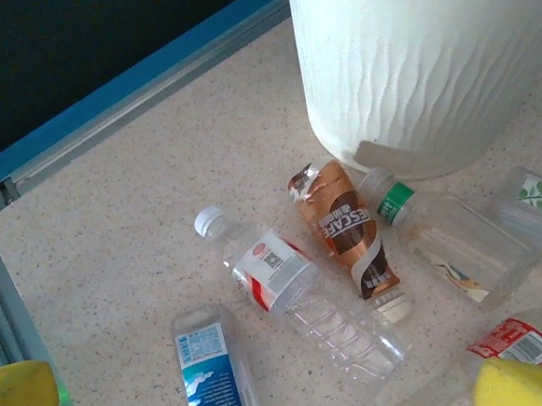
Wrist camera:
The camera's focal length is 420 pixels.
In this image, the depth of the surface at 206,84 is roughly 0.56m.
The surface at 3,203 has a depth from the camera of 0.53m.
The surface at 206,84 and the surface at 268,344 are 0.35m apart.
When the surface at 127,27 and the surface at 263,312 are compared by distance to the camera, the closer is the surface at 263,312.
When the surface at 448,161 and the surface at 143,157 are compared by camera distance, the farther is the surface at 143,157.
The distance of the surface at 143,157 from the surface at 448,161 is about 0.34m.
